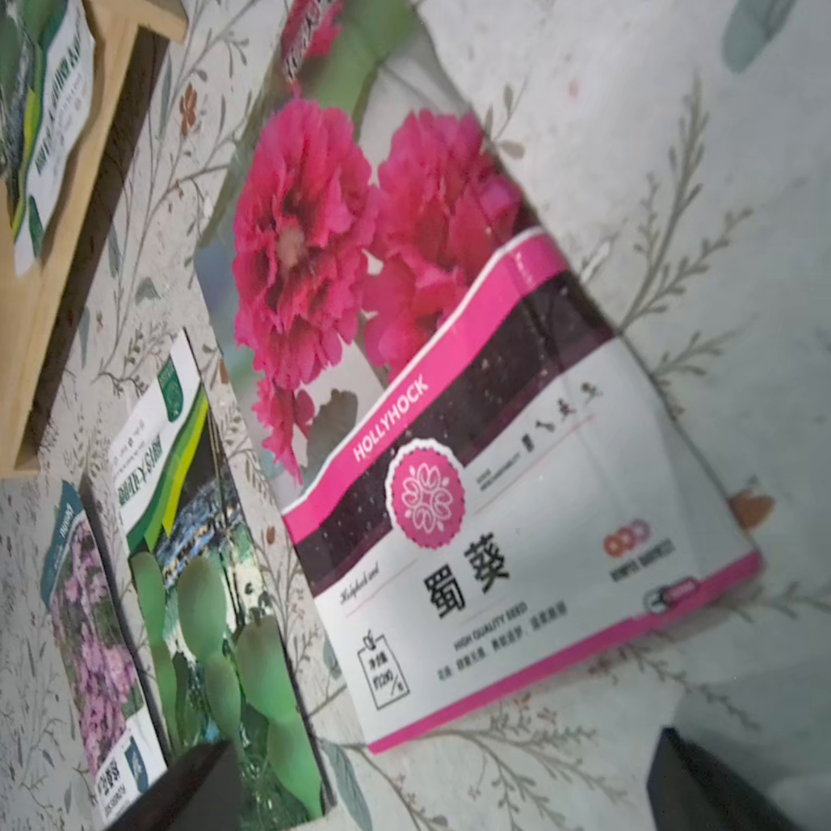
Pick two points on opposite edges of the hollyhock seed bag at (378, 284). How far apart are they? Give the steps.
Physical size ≈ 17.6 cm
Opposite edges: (270, 70), (571, 664)
Apparent size = √((571 − 270)² + (664 − 70)²) = 666 px
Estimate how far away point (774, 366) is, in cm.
8.4
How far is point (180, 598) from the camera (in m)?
0.22
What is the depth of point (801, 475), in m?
0.08
